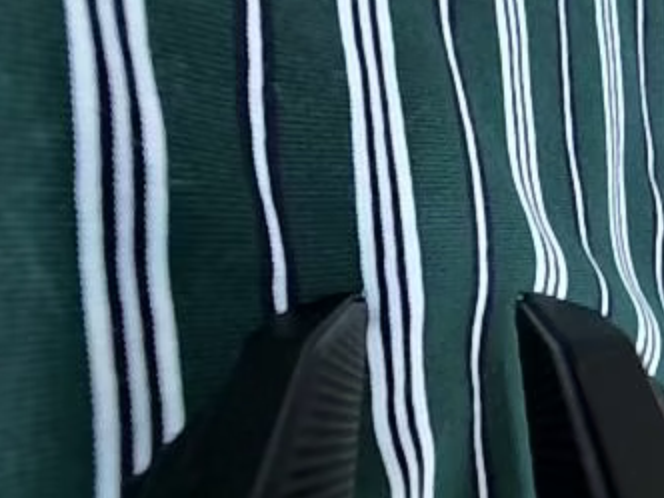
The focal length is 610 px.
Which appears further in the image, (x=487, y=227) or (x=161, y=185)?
(x=487, y=227)

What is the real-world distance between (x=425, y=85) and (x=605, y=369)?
0.229 ft

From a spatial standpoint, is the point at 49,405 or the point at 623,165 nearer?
the point at 49,405

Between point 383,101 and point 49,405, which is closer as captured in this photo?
point 49,405

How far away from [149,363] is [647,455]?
0.206 feet

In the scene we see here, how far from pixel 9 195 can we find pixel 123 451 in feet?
0.112

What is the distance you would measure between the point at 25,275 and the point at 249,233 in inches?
1.15

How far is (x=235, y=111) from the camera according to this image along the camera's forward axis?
96 mm

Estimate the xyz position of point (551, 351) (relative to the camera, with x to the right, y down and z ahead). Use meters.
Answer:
(0.028, 0.013, 0.075)

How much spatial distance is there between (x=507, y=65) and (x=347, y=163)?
0.055 metres

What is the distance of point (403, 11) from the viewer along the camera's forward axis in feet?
0.380

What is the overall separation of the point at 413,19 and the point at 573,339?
0.072 metres

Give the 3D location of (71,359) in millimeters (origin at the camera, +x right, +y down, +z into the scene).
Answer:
(-31, 13, 81)

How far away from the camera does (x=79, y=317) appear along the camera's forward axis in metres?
0.082

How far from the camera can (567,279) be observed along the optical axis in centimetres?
13.7

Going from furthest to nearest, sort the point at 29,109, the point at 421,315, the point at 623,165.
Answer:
the point at 623,165 → the point at 421,315 → the point at 29,109

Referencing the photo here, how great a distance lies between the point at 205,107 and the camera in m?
0.093

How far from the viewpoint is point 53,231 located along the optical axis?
0.264 ft

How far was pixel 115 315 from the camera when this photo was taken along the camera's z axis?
84 millimetres

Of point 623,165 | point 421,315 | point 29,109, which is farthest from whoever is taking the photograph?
point 623,165

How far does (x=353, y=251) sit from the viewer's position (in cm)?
10.7

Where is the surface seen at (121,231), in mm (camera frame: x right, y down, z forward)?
(-27, -2, 85)

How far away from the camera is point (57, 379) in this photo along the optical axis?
0.263 ft
